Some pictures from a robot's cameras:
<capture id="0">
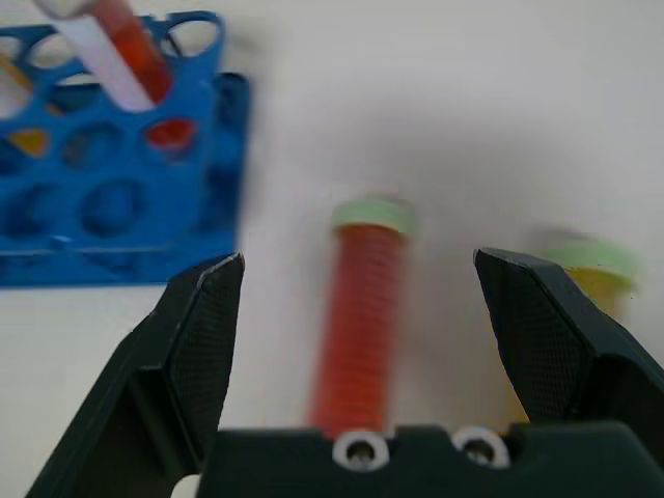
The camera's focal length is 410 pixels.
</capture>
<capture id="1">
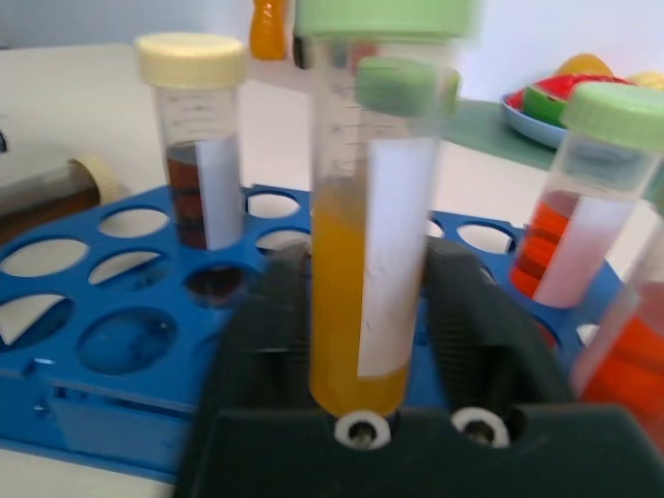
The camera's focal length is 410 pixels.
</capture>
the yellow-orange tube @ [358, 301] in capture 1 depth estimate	0.091 m
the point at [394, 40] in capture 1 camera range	0.074 m
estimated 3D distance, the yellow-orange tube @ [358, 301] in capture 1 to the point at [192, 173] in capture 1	0.085 m
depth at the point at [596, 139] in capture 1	0.123 m
